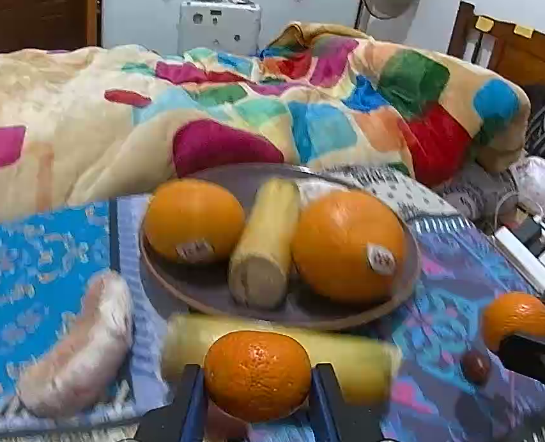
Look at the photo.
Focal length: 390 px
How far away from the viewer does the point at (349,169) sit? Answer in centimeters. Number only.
41
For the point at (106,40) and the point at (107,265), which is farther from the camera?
point at (106,40)
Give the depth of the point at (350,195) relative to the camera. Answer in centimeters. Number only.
22
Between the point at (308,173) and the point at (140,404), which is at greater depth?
point at (308,173)
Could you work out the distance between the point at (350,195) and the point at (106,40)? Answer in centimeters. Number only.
200
